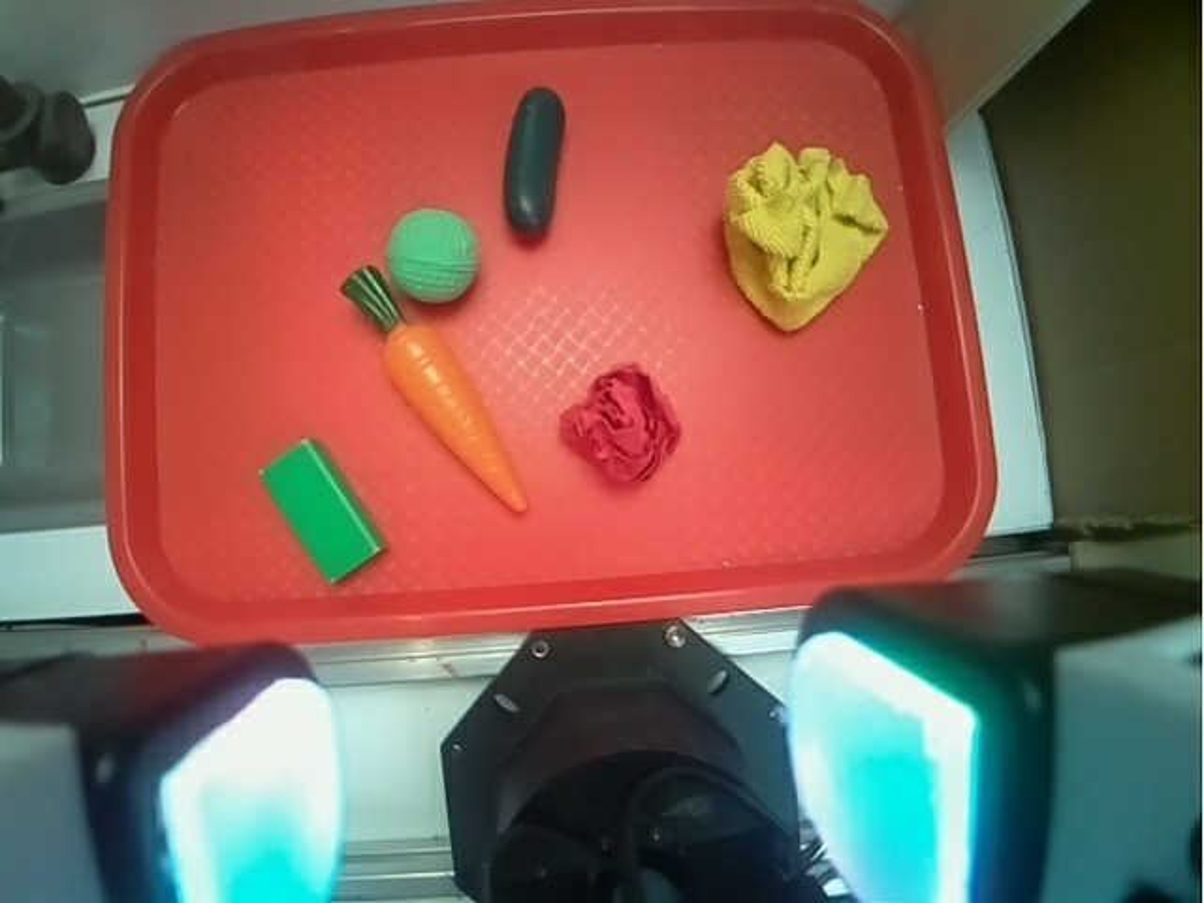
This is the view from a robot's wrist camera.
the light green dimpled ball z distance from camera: 26 cm.
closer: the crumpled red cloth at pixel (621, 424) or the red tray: The crumpled red cloth.
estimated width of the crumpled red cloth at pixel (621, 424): 4 cm.
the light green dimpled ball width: 4 cm.
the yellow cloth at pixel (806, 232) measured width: 8 cm.
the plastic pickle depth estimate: 28 cm.
